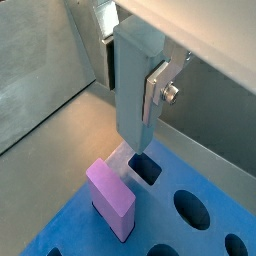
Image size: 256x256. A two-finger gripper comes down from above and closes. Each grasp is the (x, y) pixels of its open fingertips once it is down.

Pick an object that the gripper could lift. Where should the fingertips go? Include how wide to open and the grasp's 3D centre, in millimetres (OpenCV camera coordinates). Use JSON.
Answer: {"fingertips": [[84, 181], [141, 232]], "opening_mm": 78, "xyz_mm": [-16, 63, 172]}

